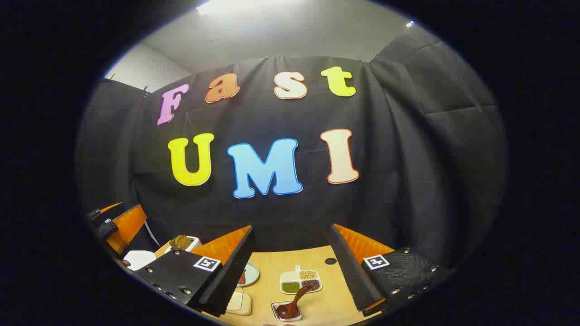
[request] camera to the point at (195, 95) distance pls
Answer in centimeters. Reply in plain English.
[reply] Roughly 68.1 centimeters.
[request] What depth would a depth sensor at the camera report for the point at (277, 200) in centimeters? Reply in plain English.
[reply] Its depth is about 69.3 centimeters.
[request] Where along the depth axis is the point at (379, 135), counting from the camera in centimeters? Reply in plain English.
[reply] 69.6 centimeters from the camera.
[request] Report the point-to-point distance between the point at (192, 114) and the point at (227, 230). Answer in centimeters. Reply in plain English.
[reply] Straight line: 79.6 centimeters.
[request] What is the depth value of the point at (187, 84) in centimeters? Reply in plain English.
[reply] Somewhere near 66.3 centimeters.
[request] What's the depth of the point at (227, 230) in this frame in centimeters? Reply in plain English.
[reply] I'd estimate 67.2 centimeters.
